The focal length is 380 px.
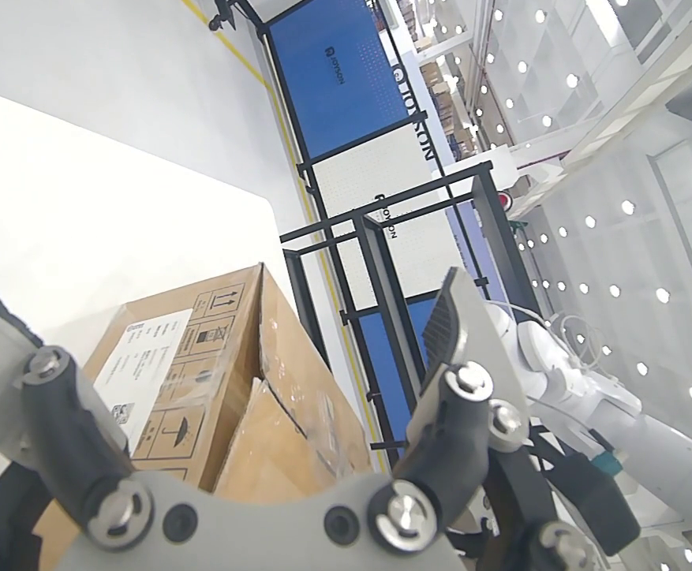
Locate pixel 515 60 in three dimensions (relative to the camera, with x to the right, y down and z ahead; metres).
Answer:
(2.010, -2.658, 4.658)

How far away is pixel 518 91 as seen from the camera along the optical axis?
4729 millimetres

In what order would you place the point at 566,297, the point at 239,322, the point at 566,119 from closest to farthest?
1. the point at 239,322
2. the point at 566,119
3. the point at 566,297

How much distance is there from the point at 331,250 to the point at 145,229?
283.4 cm

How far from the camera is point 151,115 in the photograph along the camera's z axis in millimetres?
1439

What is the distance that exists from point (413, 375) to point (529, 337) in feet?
2.423

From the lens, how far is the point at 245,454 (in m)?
0.209

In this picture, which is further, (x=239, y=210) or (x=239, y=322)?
(x=239, y=210)

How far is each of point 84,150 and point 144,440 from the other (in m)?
0.306

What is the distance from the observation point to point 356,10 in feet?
10.105

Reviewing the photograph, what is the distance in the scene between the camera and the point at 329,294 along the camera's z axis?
10.110 feet

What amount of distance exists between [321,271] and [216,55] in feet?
5.749

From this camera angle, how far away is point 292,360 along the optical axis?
326 mm

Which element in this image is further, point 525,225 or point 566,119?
point 525,225

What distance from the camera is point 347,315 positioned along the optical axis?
126.89 inches

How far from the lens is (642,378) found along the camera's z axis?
4.669 metres

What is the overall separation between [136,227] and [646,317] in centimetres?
538.0

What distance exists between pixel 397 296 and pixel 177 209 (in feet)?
2.936

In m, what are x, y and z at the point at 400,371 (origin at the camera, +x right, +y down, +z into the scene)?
(0.141, 0.227, 1.077)

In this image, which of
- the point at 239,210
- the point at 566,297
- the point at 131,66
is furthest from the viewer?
the point at 566,297

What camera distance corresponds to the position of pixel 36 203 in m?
0.273

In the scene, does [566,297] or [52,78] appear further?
[566,297]

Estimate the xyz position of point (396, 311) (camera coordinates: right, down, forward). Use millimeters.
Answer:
(146, 75, 1188)
